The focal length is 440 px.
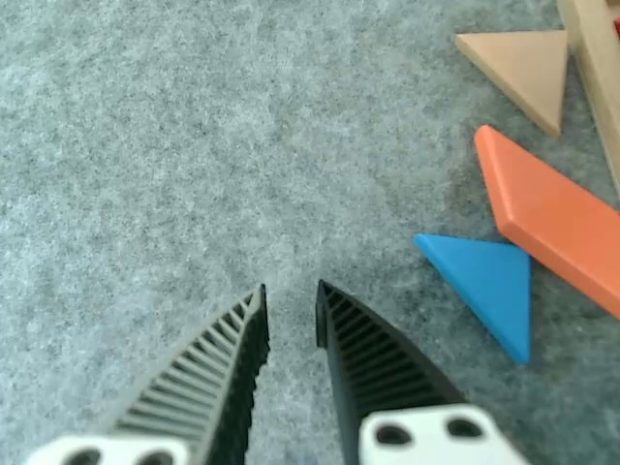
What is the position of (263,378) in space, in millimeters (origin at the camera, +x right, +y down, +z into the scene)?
(-11, 45, 130)

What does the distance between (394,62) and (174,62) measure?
0.237 feet

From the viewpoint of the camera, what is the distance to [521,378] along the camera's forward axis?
12.2 cm

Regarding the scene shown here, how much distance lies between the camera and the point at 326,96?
0.460ft

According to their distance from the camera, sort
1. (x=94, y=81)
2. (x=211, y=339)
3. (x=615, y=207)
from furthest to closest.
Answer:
(x=94, y=81) > (x=615, y=207) > (x=211, y=339)

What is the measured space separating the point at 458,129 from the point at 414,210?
29mm

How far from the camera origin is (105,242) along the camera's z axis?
0.141 meters

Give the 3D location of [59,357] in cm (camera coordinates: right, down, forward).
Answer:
(-7.5, 4.1, 13.8)

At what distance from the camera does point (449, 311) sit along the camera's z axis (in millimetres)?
127

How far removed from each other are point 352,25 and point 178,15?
2.33 inches

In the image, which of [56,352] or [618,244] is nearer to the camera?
[618,244]

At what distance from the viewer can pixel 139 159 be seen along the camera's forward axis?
0.475 ft

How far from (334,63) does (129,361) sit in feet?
0.371

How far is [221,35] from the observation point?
148 millimetres

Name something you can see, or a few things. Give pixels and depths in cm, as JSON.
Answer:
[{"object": "blue triangle", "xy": [483, 292], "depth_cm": 12.1}]

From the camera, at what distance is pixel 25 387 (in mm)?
138

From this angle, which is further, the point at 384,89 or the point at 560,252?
the point at 384,89

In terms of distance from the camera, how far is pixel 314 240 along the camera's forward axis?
0.439 feet
